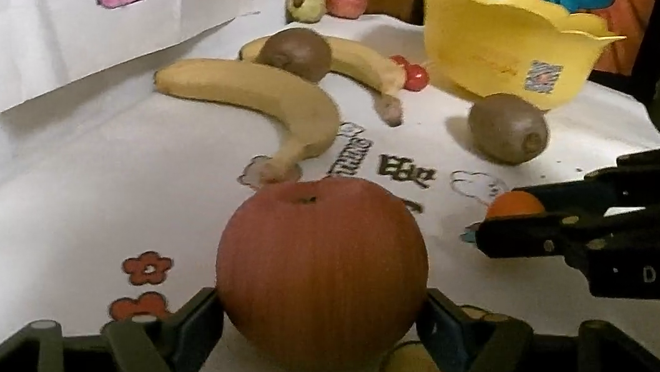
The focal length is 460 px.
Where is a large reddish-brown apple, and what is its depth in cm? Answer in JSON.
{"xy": [322, 270], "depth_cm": 11.3}
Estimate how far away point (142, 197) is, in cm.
23.0
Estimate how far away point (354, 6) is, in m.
0.607
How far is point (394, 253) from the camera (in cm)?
11.8
